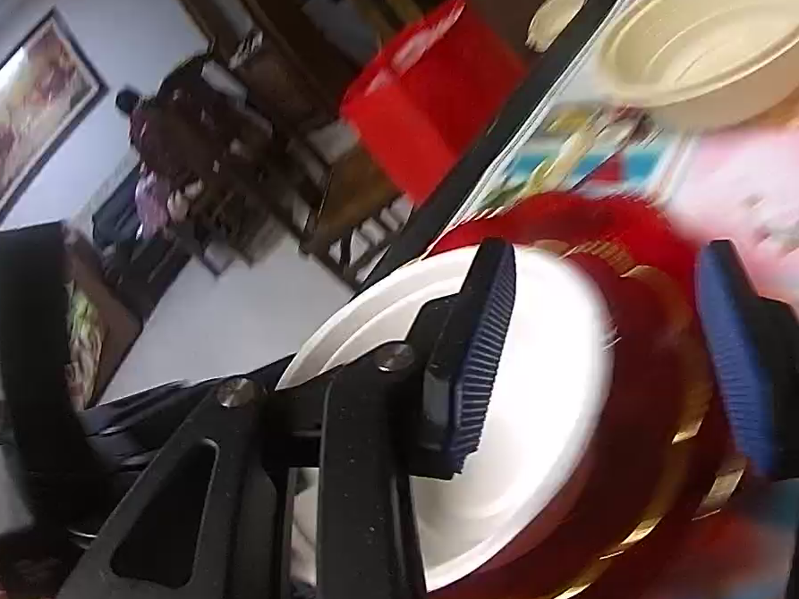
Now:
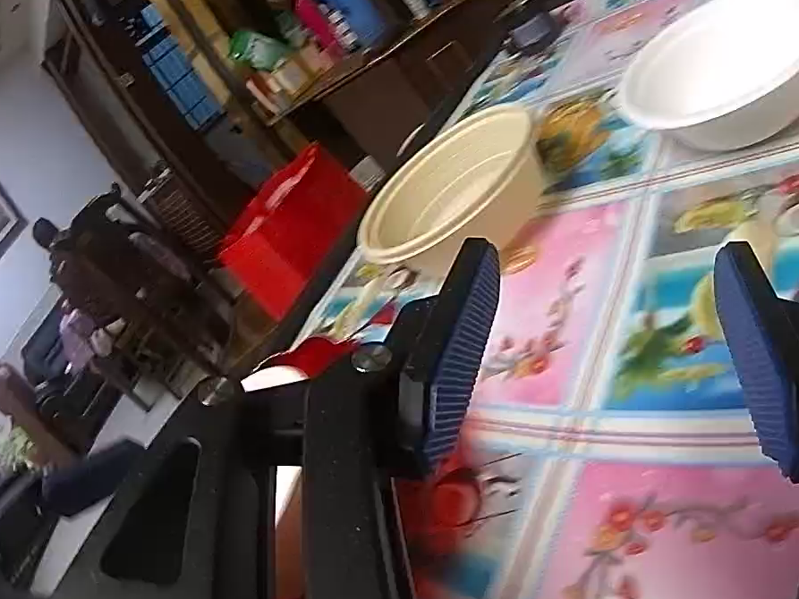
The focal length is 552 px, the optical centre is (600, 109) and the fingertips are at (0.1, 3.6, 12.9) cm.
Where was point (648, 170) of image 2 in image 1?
out of view
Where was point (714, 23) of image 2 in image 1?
out of view
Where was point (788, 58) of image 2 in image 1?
out of view
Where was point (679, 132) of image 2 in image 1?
out of view
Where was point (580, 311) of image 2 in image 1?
out of view
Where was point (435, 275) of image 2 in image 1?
[680, 130]
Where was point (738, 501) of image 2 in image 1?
out of view
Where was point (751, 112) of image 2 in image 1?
out of view
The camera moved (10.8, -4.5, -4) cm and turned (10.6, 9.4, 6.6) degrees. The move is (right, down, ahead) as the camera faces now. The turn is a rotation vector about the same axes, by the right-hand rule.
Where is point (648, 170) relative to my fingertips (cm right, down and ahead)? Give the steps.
In image 1: out of view, so can't triangulate
Depth ≈ 31.9 cm
Right of the camera = (x - centre x) * depth / focal length = (648 - 600) * 31.9 / 552 = 2.8 cm
Down from the camera = (y - centre y) * depth / focal length = (170 - 109) * 31.9 / 552 = 3.5 cm
From the fingertips = (right, down, depth) - fingertips = (2.8, 3.5, 31.9) - (0.1, 3.6, 12.9) = (2.7, -0.1, 19.0) cm
Between the fingers? no
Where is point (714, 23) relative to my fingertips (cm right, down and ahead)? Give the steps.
In image 1: out of view, so can't triangulate
Depth ≈ 34.3 cm
Right of the camera = (x - centre x) * depth / focal length = (714 - 600) * 34.3 / 552 = 7.1 cm
Down from the camera = (y - centre y) * depth / focal length = (23 - 109) * 34.3 / 552 = -5.3 cm
From the fingertips = (right, down, depth) - fingertips = (7.1, -5.3, 34.3) - (0.1, 3.6, 12.9) = (7.0, -8.9, 21.4) cm
Between the fingers? no
